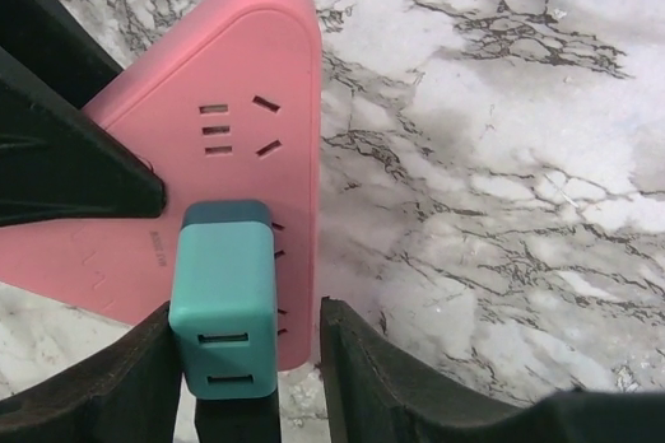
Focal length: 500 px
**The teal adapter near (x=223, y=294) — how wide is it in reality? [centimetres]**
about 2.6cm

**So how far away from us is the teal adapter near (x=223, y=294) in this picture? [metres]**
about 0.122m

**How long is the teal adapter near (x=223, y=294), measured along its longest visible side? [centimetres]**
about 5.6cm

